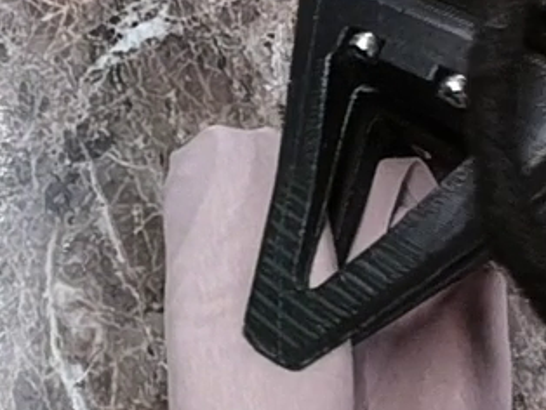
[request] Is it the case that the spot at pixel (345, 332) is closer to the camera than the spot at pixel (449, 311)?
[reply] yes
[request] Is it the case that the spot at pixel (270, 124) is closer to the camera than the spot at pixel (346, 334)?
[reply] no
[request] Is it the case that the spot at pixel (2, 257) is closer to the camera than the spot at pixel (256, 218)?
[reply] no
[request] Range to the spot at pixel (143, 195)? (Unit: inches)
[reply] 6.2 in
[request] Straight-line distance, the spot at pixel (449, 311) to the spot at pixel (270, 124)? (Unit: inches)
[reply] 2.9 in
